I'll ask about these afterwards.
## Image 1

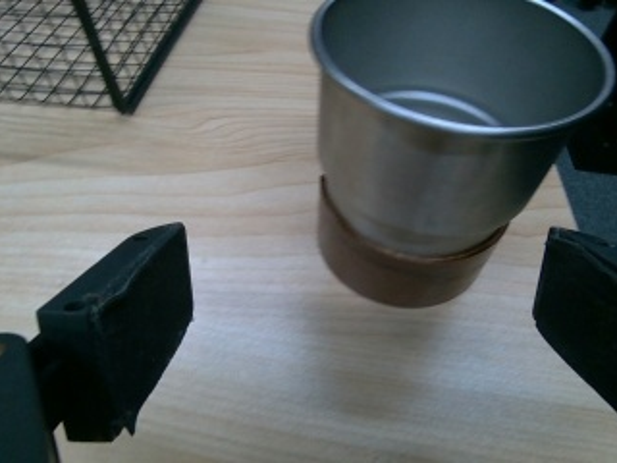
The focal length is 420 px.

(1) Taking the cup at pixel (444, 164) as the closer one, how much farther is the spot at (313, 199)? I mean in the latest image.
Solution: My estimate is 9cm.
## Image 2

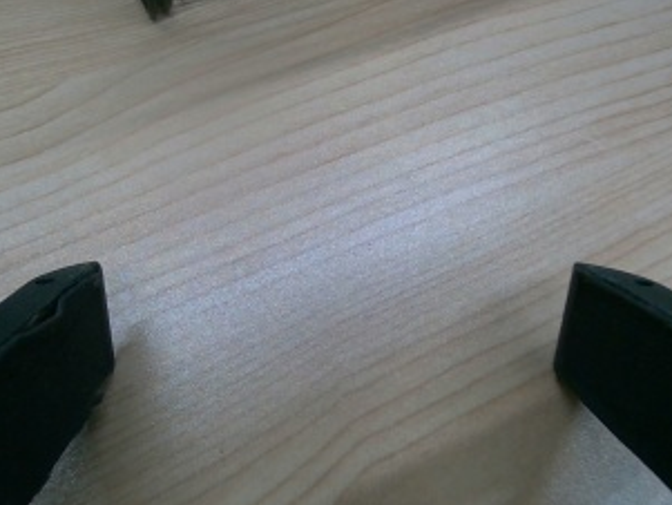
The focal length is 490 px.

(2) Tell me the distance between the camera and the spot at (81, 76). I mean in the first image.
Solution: It's roughly 24cm from the lens.
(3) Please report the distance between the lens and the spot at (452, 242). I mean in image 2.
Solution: Roughly 12cm from the viewpoint.
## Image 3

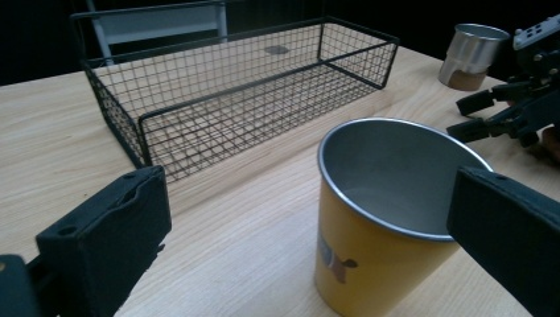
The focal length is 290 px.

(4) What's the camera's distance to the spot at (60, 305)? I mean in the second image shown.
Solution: Looks like 7cm.
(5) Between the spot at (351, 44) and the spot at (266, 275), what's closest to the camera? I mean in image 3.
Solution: It's the spot at (266, 275).
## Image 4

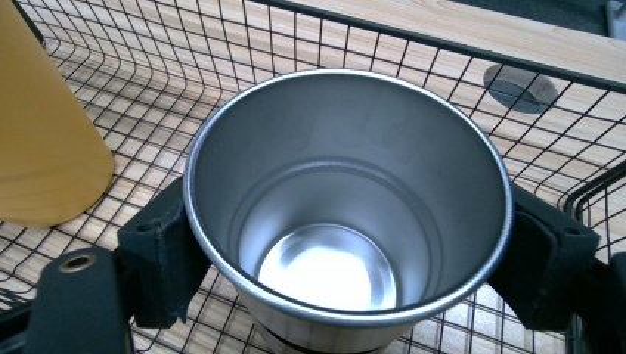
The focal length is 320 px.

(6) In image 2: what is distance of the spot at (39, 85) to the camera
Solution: Somewhere near 13cm.
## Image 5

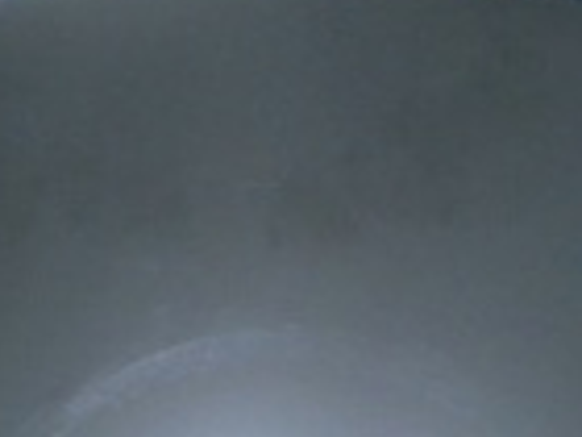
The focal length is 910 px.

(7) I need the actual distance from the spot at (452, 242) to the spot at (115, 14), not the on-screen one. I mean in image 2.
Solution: Estimated: 12cm.
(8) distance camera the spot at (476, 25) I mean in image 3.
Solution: Roughly 47cm from the viewpoint.
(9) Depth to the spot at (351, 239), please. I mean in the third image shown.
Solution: Its depth is about 13cm.
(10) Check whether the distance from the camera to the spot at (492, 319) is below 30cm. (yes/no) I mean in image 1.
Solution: yes
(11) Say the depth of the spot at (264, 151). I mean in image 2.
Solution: I'd estimate 12cm.
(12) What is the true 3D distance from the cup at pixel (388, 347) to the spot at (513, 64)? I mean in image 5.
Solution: They're about 4cm apart.
